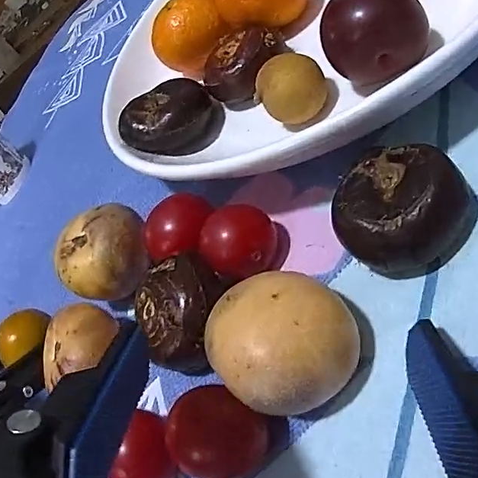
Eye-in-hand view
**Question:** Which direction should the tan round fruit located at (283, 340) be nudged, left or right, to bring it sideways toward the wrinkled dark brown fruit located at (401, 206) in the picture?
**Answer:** Right.

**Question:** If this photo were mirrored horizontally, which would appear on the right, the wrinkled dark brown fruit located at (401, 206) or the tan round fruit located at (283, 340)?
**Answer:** The tan round fruit.

